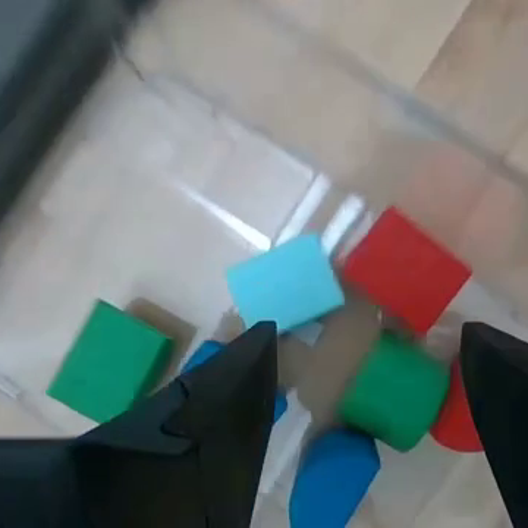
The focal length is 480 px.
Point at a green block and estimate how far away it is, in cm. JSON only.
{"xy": [121, 352], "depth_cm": 17.2}
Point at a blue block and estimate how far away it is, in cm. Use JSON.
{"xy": [283, 285], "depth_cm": 17.2}
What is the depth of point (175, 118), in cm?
19.8
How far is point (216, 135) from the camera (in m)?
0.198
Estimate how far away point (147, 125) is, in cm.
19.8
